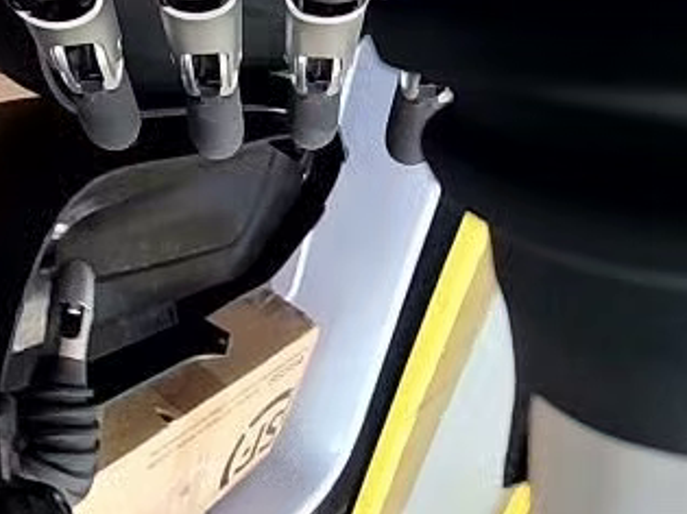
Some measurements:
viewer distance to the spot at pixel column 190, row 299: 41.1 centimetres
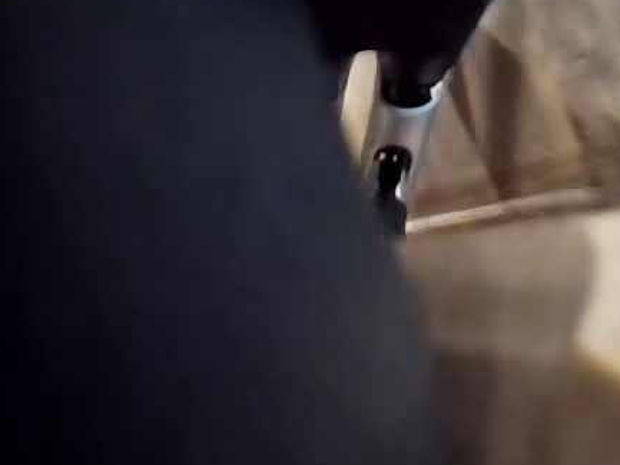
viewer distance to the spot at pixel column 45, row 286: 3.3 centimetres
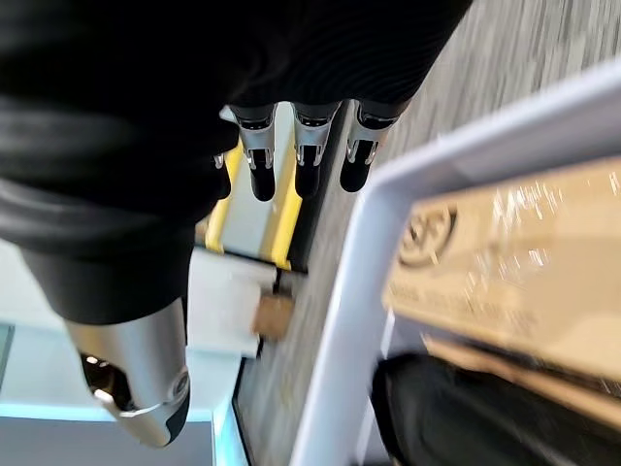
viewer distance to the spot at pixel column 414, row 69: 8.1 centimetres
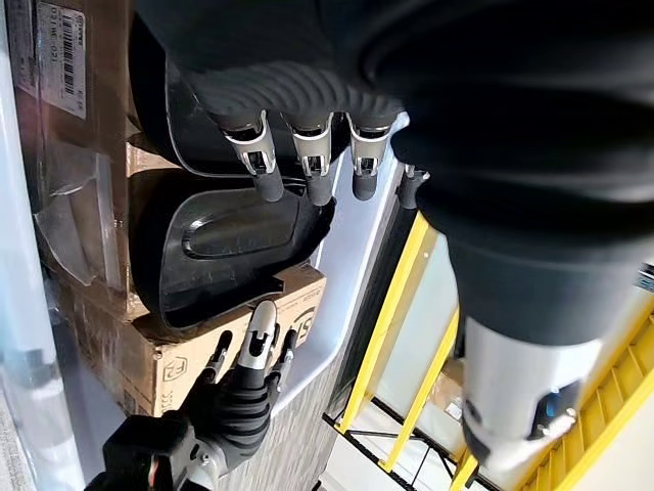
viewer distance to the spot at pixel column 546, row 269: 5.2 centimetres
